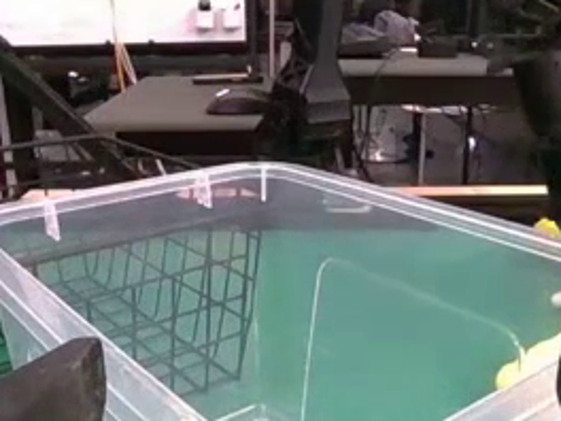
Could you estimate how far pixel (249,200) is from the camera?
Options: 0.361 m | 0.701 m
Answer:
0.361 m
From the camera, how far is pixel (198,181)?
Options: 0.339 m | 1.447 m | 0.701 m
Answer:
0.339 m
Verify: pixel (319,407) has smaller depth from the camera than pixel (162,88).
Options: No | Yes
Answer:
Yes
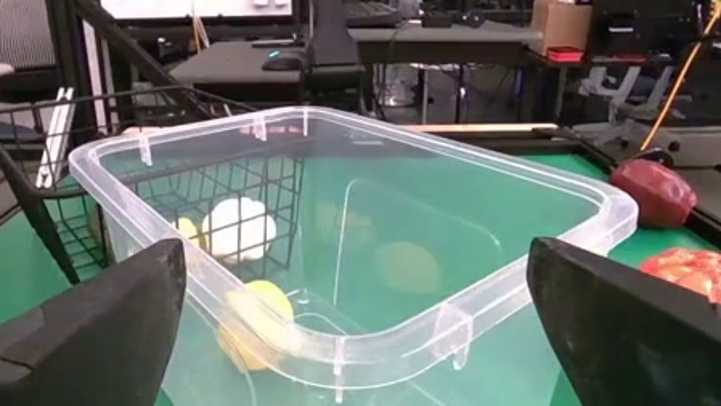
Could you estimate how far pixel (106,182) is from the camera?
Options: 0.082 m | 0.237 m | 0.140 m | 0.401 m
Answer:
0.237 m
From the camera, how far is pixel (439,29)?
Options: 1.181 m | 2.481 m
Answer:
1.181 m
Verify: pixel (134,174) has smaller depth from the camera than pixel (561,316).
Options: No | Yes
Answer:
No
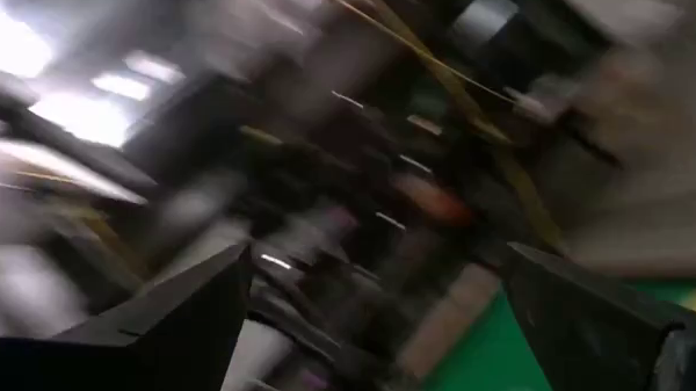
Could you estimate how far pixel (429,377) is from the camera?
Options: 1.404 m | 0.397 m | 2.639 m | 0.746 m
Answer:
0.746 m
From the camera, how far is pixel (410,131)?
Options: 12.115 m | 2.748 m | 5.770 m
Answer:
2.748 m
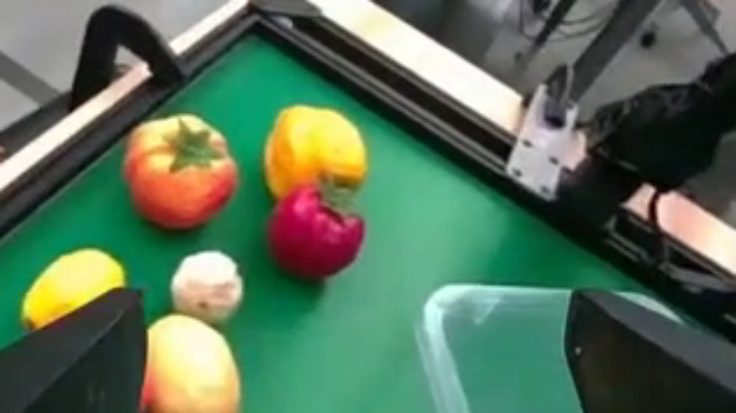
Could you estimate how far pixel (653,228) is from the camera?
Options: 1.051 m | 0.742 m
Answer:
0.742 m
From the camera, how far is pixel (226,358)?
Options: 0.432 m | 0.232 m
Answer:
0.432 m
